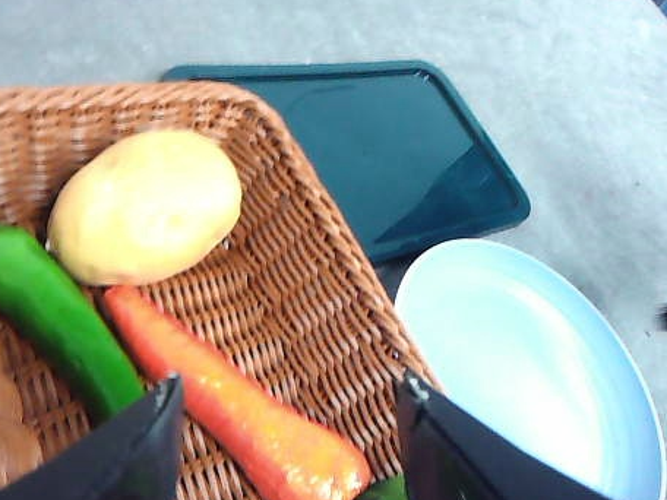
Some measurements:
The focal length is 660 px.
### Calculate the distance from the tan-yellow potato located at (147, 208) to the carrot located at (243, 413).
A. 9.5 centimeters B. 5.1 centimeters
A

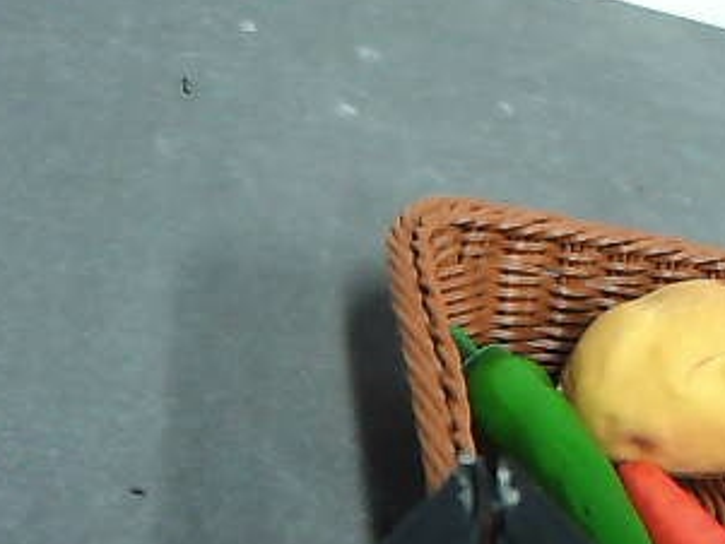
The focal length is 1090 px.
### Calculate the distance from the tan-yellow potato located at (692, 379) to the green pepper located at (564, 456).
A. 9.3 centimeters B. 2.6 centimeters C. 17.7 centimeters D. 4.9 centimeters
D

